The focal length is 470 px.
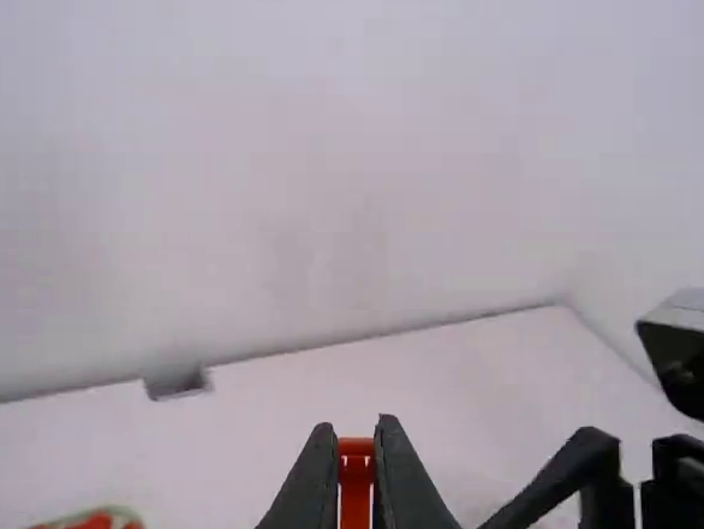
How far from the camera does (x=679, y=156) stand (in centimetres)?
80.4

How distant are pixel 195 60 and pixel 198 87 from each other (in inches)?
0.75

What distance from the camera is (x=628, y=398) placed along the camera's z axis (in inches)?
31.09

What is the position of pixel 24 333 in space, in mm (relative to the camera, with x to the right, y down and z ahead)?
(-280, 59, 398)

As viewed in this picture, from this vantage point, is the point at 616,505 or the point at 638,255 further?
the point at 638,255

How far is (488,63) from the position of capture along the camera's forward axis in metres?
0.494

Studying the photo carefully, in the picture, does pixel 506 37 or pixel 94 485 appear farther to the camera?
pixel 506 37

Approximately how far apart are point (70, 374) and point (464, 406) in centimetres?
46.2

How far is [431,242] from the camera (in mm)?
626

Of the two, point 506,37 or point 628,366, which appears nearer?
point 506,37

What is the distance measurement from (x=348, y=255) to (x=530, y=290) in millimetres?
470

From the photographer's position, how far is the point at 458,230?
0.644 meters

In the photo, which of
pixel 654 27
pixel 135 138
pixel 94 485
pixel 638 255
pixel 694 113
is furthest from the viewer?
pixel 638 255

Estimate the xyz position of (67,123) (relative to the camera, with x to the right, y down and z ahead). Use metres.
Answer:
(-0.195, -0.097, 0.321)

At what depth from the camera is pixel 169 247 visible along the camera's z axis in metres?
0.422

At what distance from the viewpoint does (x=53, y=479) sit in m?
0.372

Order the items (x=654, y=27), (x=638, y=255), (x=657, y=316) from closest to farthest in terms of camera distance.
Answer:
(x=657, y=316) → (x=654, y=27) → (x=638, y=255)

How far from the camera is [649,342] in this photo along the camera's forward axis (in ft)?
0.553

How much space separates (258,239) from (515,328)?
0.549 metres

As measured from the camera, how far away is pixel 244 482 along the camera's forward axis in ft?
1.402

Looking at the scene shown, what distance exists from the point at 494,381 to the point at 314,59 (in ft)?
1.689

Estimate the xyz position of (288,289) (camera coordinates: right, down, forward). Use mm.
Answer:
(-72, 28, 537)

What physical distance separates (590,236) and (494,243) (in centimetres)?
28.7
